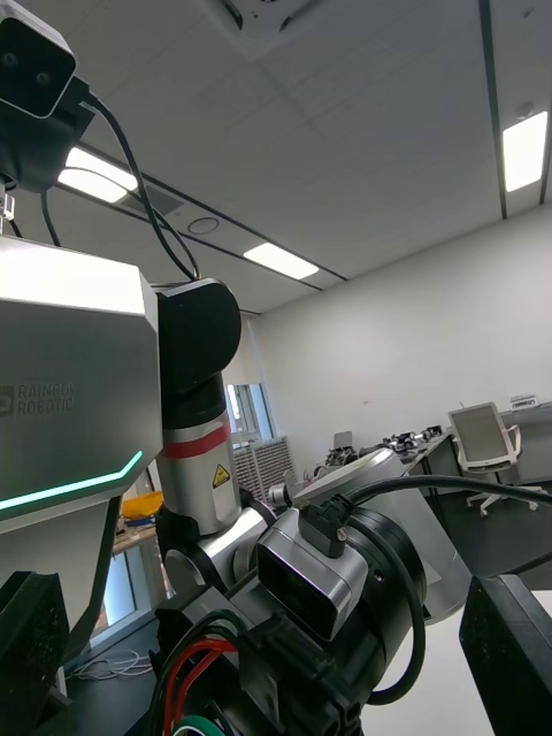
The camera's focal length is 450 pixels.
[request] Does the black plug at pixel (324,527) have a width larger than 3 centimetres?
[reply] no
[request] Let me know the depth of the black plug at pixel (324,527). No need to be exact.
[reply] 18 centimetres
